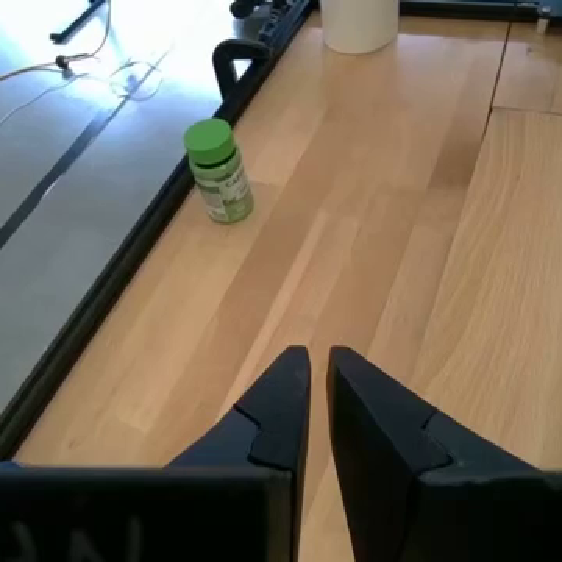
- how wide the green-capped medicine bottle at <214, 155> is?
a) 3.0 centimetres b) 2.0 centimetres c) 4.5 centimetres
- c) 4.5 centimetres
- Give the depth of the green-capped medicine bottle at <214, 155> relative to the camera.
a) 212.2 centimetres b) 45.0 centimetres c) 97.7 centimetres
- b) 45.0 centimetres
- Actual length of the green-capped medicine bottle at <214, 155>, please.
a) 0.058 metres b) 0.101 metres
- b) 0.101 metres
